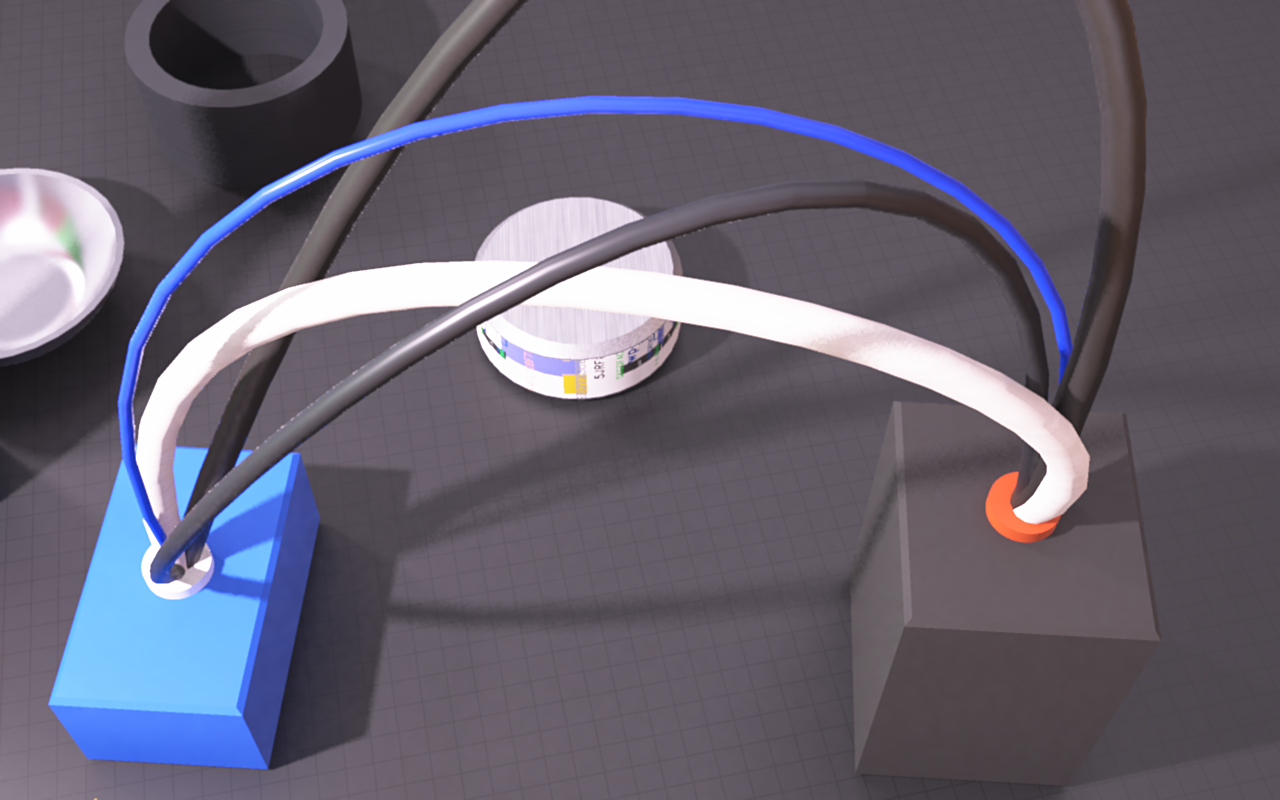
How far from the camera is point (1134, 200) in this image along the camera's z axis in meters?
0.349

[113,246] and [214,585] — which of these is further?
[113,246]

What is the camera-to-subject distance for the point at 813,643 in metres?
0.559

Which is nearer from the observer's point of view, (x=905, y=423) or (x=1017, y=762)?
(x=905, y=423)

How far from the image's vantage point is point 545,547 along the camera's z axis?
1.906 ft

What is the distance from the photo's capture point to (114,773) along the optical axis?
0.527 meters

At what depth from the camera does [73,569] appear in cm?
57.3

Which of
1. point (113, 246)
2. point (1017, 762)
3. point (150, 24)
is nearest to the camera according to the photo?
point (1017, 762)

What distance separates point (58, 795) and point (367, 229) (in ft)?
0.884

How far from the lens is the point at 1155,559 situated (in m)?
0.581

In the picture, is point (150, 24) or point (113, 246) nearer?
point (113, 246)

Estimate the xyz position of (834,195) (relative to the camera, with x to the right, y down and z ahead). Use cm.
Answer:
(4.0, -4.2, 31.4)

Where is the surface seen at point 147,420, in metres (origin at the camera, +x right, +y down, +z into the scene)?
(-0.146, 0.006, 0.455)

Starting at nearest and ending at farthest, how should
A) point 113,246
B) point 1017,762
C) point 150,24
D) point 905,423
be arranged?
point 905,423, point 1017,762, point 113,246, point 150,24

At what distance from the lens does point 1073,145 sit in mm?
708

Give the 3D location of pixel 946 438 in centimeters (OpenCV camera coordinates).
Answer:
(9.5, 1.2, 47.4)

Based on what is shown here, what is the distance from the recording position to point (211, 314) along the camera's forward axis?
0.644 m

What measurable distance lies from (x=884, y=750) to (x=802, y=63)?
359 millimetres

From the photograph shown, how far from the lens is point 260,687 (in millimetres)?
511

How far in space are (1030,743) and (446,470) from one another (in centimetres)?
24.2

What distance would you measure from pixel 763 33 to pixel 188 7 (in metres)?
0.271

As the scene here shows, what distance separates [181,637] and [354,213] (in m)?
0.168

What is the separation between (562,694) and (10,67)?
0.420 meters
